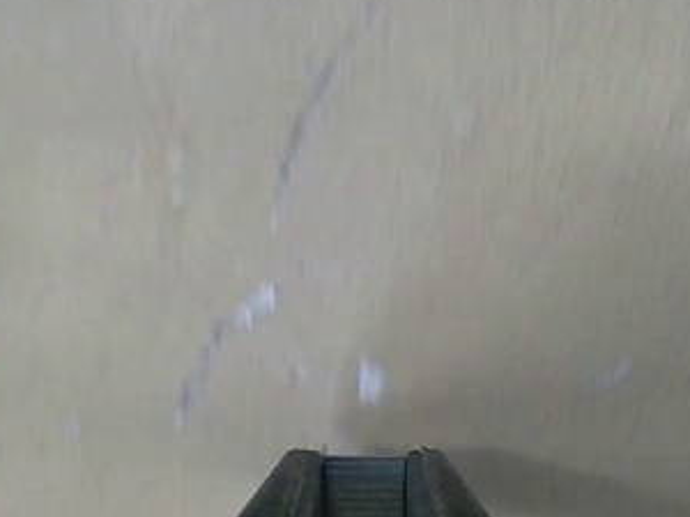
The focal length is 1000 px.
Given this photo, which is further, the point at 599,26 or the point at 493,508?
the point at 493,508

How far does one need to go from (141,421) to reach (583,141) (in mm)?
85

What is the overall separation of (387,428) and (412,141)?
46 millimetres

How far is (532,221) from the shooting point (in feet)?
0.48

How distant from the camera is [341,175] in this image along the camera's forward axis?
5.87 inches

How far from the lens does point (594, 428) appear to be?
15.1cm

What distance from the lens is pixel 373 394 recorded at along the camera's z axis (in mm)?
158

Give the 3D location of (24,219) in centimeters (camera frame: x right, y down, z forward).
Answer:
(-5.1, -0.6, 16.2)

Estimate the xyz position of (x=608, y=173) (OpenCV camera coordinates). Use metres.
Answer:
(0.037, -0.012, 0.141)

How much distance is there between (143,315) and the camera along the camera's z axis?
0.16m

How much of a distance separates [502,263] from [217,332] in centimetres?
4.7

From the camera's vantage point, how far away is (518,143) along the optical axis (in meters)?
0.14

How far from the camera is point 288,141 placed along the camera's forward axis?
14.9 cm

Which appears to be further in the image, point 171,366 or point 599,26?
point 171,366

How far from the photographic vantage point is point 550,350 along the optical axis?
14.9 centimetres

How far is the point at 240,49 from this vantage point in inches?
5.79

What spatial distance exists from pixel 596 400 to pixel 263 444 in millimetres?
55

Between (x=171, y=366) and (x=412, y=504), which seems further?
(x=171, y=366)

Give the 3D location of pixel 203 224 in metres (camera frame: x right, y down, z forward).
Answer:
(-0.022, -0.005, 0.156)

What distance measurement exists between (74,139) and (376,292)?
0.05 meters

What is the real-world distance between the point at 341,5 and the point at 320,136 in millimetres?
18
